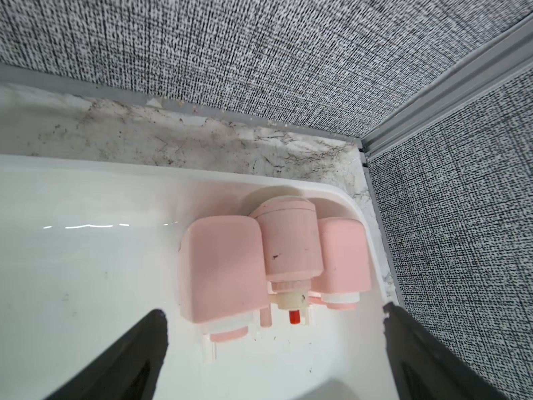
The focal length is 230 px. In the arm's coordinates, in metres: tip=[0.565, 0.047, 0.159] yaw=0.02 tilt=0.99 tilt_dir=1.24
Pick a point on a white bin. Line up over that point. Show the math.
White bin: pixel (48, 262)
Going straight down, the gripper lands at: (232, 319)
Error right in the picture ~ -0.123 m
Error up in the picture ~ 0.034 m
Picture right, in the arm's axes = (cos(yaw), sin(yaw)) = (cos(0.02), sin(0.02)) = (1.000, 0.020)
Picture up, in the arm's axes = (-sin(yaw), cos(yaw)) = (-0.020, 1.000)
Move = error right * picture right + error up * picture up = -0.123 * (1.000, 0.020) + 0.034 * (-0.020, 1.000) = (-0.124, 0.032) m
New position = tip + move = (0.565, 0.047) + (-0.124, 0.032) = (0.441, 0.079) m
Distance to move = sqrt((-0.124)**2 + 0.032**2) = 0.128 m
Already lined up (within 0.02 m)? 0.128 >= 0.02, so no
